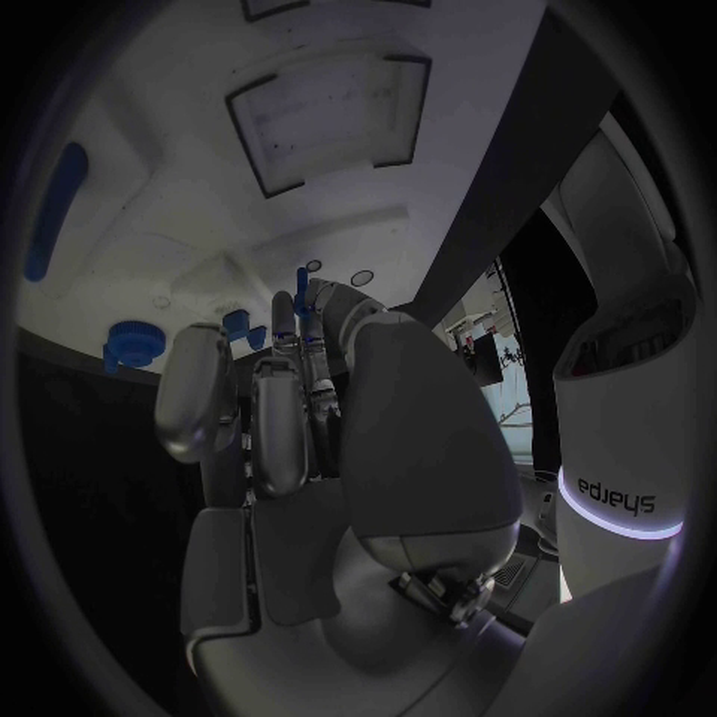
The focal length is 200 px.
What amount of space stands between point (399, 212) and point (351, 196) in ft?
0.127

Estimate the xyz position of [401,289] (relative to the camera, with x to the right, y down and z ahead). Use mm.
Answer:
(59, -68, 236)

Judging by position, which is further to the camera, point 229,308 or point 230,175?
point 229,308

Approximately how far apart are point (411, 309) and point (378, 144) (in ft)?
0.894

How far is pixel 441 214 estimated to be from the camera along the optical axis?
0.134 m

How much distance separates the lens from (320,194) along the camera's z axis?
0.097 m

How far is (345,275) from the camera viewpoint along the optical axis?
17.0 cm

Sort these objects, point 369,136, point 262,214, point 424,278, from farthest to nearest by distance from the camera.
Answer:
point 424,278, point 262,214, point 369,136

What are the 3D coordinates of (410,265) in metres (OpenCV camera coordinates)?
(0.058, -0.077, 0.194)

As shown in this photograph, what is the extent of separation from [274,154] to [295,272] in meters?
0.092

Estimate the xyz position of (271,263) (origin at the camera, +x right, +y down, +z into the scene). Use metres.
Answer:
(-0.058, -0.054, 0.130)

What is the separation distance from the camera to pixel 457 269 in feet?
0.764

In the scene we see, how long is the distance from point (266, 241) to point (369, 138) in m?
0.081

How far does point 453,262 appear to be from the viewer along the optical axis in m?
0.211

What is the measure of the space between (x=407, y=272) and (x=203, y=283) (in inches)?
7.49

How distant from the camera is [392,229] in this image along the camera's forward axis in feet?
0.431

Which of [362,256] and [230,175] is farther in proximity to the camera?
[362,256]

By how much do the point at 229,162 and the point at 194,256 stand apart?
57 millimetres

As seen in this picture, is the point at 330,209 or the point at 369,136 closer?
the point at 369,136

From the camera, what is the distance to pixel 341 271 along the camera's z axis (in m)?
0.162

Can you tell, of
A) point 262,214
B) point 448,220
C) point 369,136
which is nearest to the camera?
point 369,136

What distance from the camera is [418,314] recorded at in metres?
0.356

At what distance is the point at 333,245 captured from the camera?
0.431 ft
